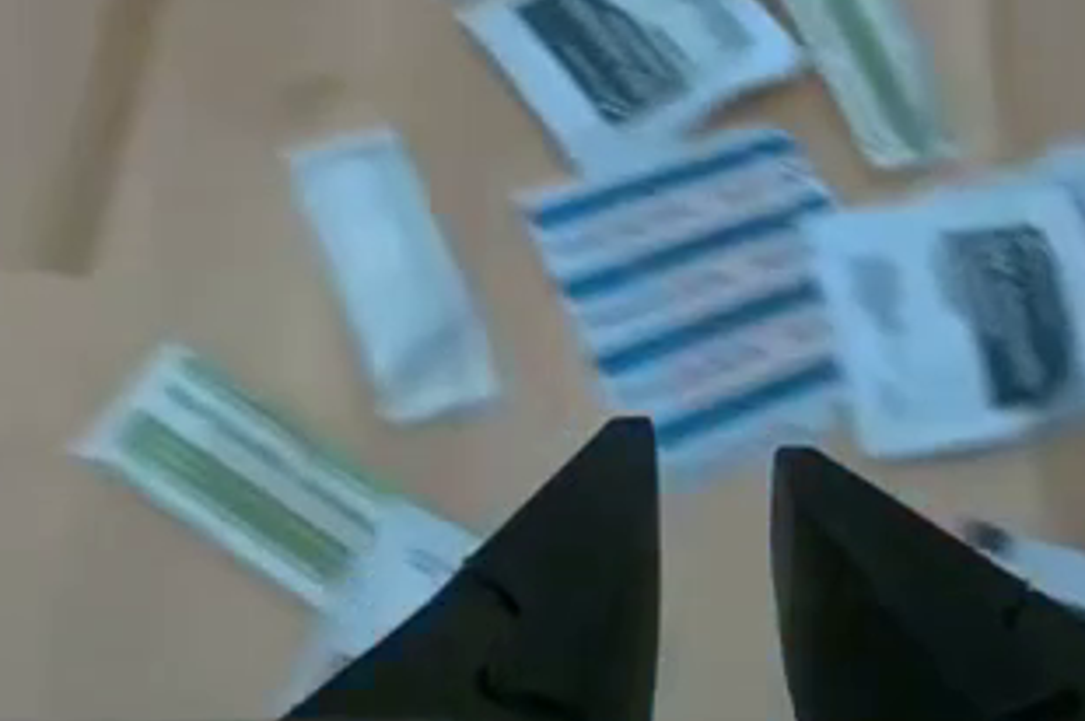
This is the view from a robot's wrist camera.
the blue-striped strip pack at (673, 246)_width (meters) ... 0.047
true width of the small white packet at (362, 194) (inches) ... 0.8
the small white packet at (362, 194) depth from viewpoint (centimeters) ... 21.8
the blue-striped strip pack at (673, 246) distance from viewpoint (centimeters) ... 22.1
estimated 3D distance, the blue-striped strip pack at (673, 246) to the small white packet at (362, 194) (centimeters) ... 6.1
